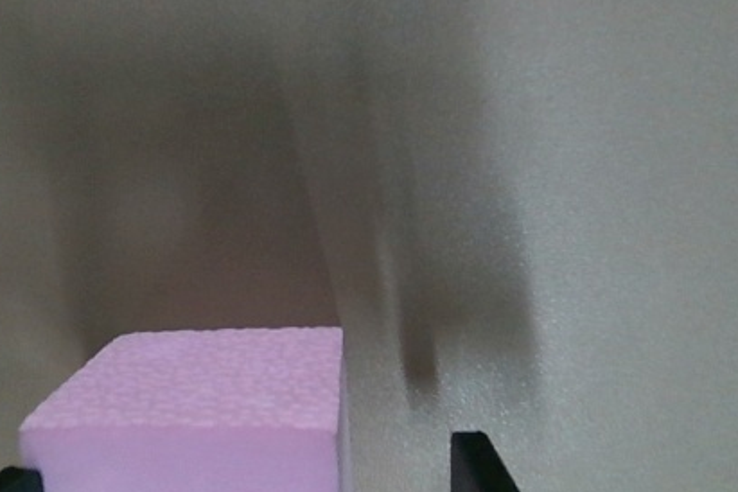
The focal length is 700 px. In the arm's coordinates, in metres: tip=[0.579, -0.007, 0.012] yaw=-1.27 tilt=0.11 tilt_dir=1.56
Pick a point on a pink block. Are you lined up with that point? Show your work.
Pink block: pixel (187, 455)
Going straight down, the gripper lands at: (247, 442)
Error right in the image ≈ -0.004 m
Error up in the image ≈ 0.018 m
Image right, in the arm's axes = (cos(yaw), sin(yaw)) = (cos(-1.27), sin(-1.27)) = (0.296, -0.955)
Image up, in the arm's axes = (-sin(yaw), cos(yaw)) = (0.955, 0.296)
Move = error right × image right + error up × image up = -0.004 × (0.296, -0.955) + 0.018 × (0.955, 0.296) = (0.016, 0.009) m
Goal = tip + move = (0.579, -0.007) + (0.016, 0.009) = (0.595, 0.002) m
Distance to move = √(0.016² + 0.009²) = 0.018 m
Lined up (within 0.02 m)? 0.018 < 0.02, so yes
